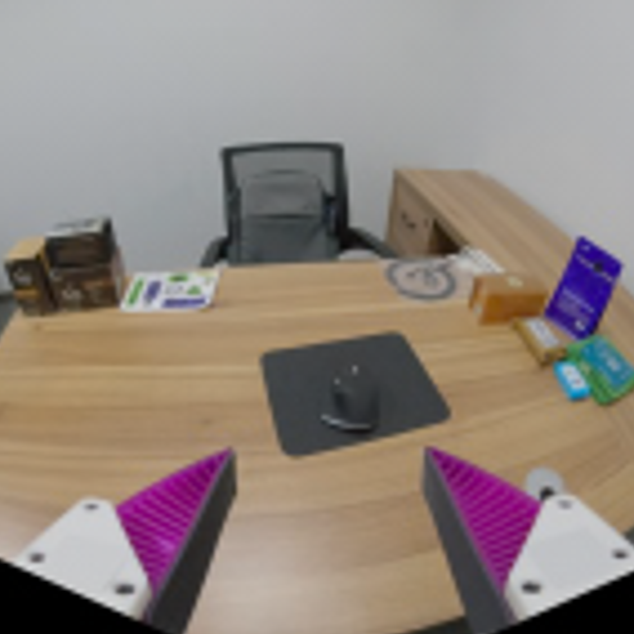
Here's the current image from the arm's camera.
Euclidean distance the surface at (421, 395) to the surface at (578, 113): 1168 millimeters
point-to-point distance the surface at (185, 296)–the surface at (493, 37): 1723 millimeters
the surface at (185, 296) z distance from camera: 762 millimeters
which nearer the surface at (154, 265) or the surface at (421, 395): the surface at (421, 395)
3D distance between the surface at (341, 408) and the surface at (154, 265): 1778 millimeters
